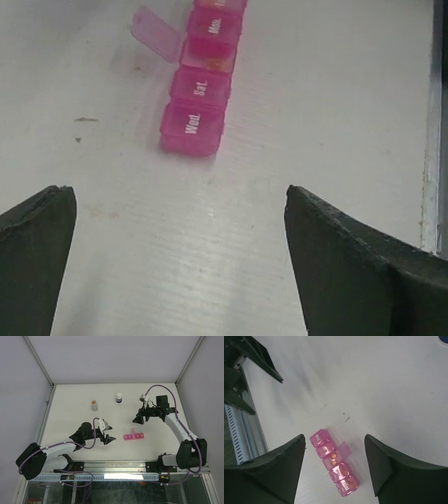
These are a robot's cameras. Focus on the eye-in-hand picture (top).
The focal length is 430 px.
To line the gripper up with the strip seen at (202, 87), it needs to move 15 millimetres right.
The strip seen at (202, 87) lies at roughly 288 millimetres from the camera.
